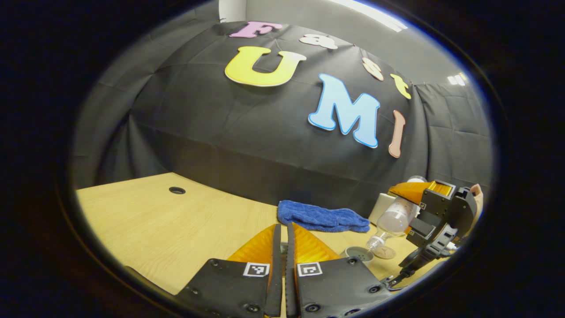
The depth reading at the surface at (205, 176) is 0.502 meters.
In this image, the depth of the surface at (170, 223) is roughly 0.189 meters.
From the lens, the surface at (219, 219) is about 0.299 meters away.
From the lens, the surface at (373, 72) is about 0.611 meters away.
